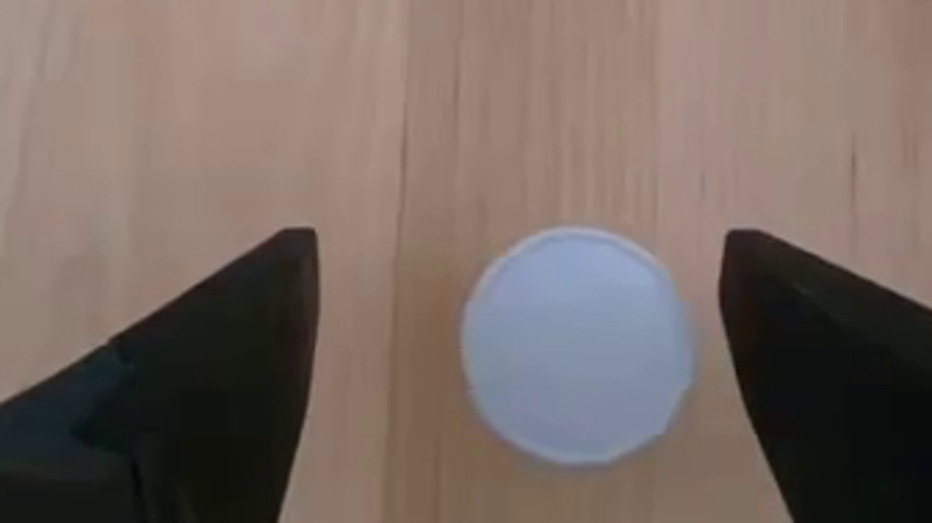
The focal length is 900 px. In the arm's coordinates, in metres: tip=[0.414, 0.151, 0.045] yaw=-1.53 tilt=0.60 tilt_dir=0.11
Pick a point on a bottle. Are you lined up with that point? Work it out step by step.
Bottle: pixel (579, 347)
Where the gripper would land, going straight down: (535, 291)
Error right in the picture ≈ 0.004 m
Error up in the picture ≈ -0.006 m
Picture right, in the arm's axes = (cos(yaw), sin(yaw)) = (cos(-1.53), sin(-1.53)) = (0.041, -0.999)
Picture up, in the arm's axes = (-sin(yaw), cos(yaw)) = (0.999, 0.041)
Move = error right × picture right + error up × picture up = 0.004 × (0.041, -0.999) + (-0.006) × (0.999, 0.041) = (-0.006, -0.004) m
Target = tip + move = (0.414, 0.151) + (-0.006, -0.004) = (0.408, 0.147) m
Length of the move = √((-0.006)² + (-0.004)²) = 0.007 m
Lined up (within 0.02 m)? 0.007 < 0.02, so yes
